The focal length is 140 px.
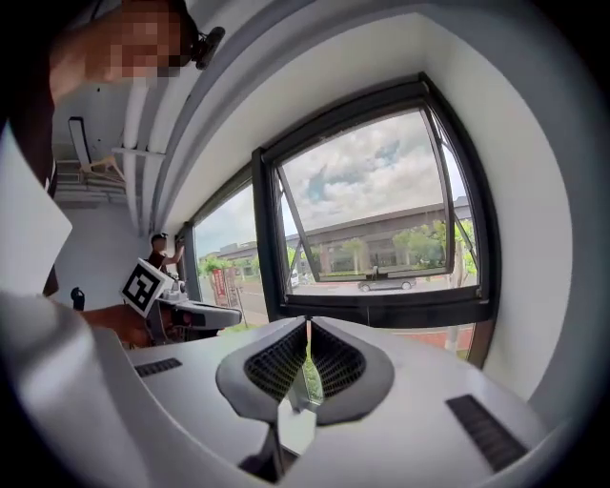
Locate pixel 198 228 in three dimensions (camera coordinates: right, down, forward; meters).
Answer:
(-1.325, -0.231, 1.532)

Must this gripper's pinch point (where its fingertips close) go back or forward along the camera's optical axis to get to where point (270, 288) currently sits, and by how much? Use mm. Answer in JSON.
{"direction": "forward", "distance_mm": 574}

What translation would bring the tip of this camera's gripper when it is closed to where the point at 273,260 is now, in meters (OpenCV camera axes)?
(-0.154, 0.015, 0.585)

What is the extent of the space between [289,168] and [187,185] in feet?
2.70

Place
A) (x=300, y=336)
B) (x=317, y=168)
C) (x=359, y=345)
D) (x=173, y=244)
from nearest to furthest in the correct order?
(x=359, y=345) < (x=300, y=336) < (x=317, y=168) < (x=173, y=244)

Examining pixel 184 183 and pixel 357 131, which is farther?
pixel 184 183

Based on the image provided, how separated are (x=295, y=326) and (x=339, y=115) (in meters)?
0.73

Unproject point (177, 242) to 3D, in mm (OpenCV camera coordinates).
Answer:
(-2167, -73, 1959)

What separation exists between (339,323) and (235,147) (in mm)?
923

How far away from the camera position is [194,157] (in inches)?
26.79

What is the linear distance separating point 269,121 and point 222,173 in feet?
1.78

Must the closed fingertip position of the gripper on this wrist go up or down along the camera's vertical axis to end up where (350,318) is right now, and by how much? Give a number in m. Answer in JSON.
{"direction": "down", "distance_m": 0.222}

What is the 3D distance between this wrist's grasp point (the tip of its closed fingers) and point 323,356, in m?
0.04

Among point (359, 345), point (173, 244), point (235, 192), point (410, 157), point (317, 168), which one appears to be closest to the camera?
point (359, 345)

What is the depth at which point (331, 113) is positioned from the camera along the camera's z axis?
1.581 ft

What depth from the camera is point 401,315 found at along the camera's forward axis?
1.326 ft

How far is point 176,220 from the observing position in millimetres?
1469

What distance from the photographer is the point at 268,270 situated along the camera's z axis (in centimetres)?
68.3

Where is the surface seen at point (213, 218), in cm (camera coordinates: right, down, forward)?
(-93.8, -28.5, 129.2)

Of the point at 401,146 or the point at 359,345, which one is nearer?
the point at 359,345

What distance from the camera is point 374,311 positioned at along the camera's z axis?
45.8 cm

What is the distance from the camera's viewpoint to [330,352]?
0.253 ft

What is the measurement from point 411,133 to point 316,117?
0.42m

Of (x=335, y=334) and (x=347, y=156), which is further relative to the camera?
(x=347, y=156)

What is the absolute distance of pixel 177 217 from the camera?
1404mm

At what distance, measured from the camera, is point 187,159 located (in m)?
0.80

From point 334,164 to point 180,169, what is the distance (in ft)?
4.14
